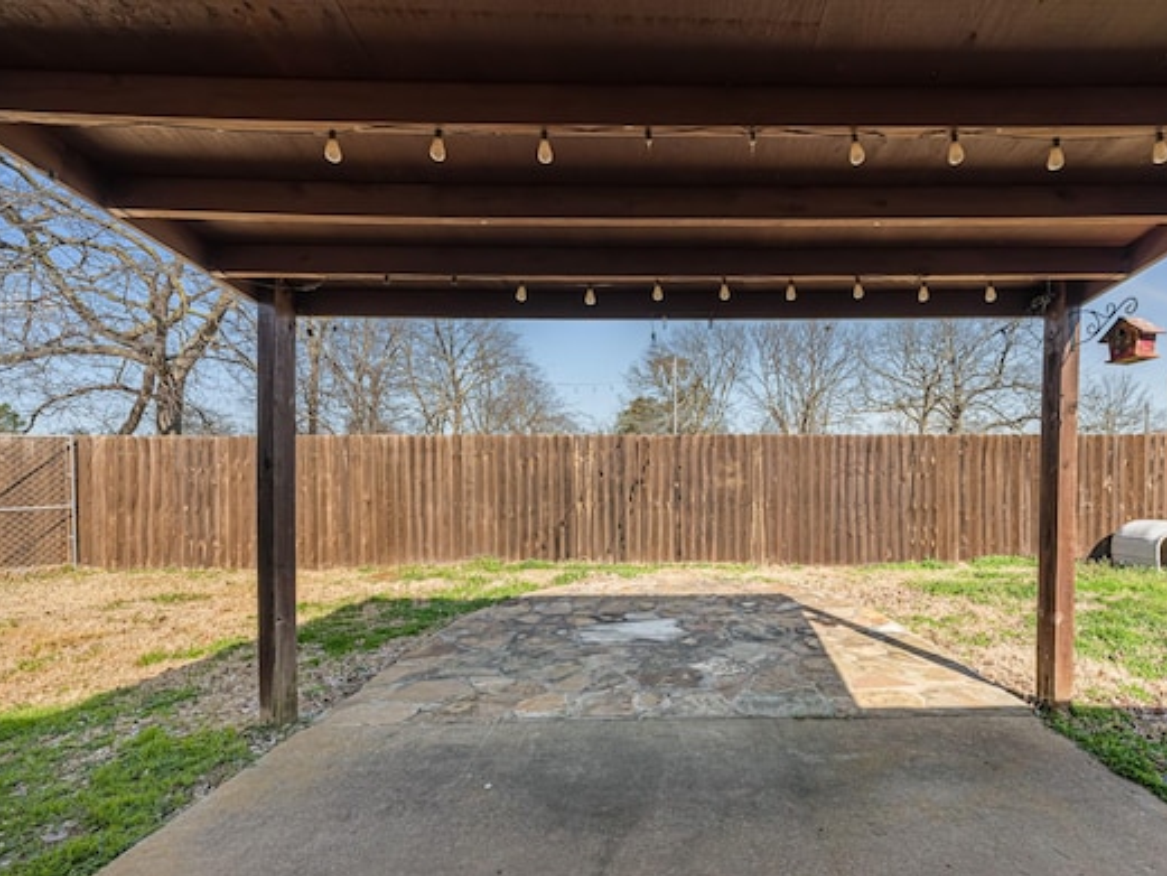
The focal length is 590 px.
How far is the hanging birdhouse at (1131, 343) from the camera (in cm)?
299.8
